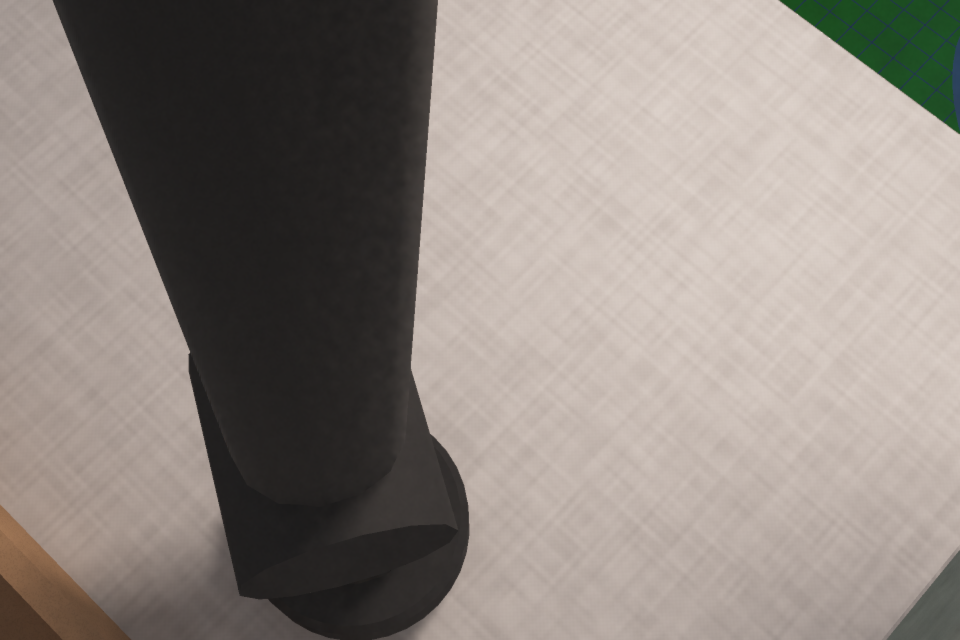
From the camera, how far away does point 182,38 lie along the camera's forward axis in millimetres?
192

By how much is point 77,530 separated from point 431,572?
19.8cm

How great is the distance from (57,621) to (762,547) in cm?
35.9

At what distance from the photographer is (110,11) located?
0.192 meters

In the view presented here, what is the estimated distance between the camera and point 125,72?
0.685 ft

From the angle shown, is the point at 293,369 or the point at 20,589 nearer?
the point at 293,369

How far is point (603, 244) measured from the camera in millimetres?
738

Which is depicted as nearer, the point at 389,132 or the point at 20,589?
the point at 389,132

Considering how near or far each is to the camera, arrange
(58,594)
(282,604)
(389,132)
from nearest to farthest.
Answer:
(389,132) < (58,594) < (282,604)

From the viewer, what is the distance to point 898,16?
167.4 cm

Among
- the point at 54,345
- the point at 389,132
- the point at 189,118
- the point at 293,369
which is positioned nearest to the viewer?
the point at 189,118

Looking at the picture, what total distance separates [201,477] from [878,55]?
49.28 inches

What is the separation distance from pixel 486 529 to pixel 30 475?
0.825 feet

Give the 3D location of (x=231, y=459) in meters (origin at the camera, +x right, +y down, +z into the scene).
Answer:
(-0.096, 0.054, 0.489)

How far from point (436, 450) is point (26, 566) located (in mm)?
207

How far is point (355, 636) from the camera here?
63.8 cm

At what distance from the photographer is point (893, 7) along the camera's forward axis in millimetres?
1679

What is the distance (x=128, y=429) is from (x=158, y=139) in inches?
19.81

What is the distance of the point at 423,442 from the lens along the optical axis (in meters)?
0.504

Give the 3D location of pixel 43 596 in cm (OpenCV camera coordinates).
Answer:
(-20.5, 13.0, 59.5)

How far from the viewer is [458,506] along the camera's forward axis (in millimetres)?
649

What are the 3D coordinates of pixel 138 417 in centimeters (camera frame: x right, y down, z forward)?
(-19.0, 5.4, 70.3)

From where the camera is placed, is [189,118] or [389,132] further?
[389,132]
